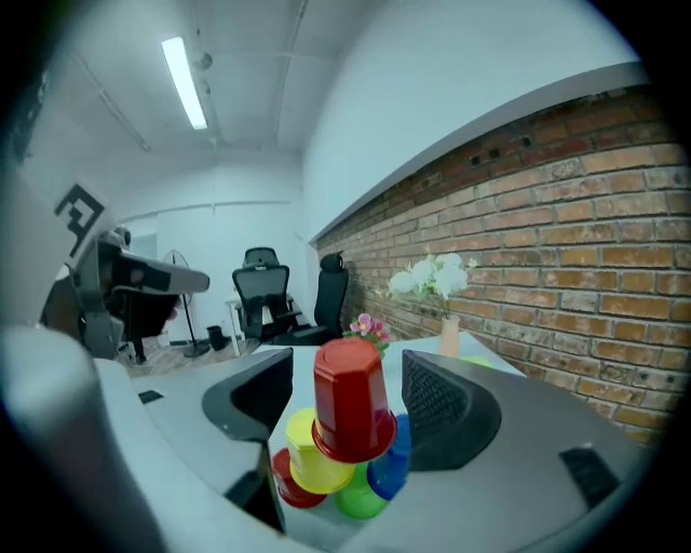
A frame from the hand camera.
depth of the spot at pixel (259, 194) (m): 2.3
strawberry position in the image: no strawberry in view
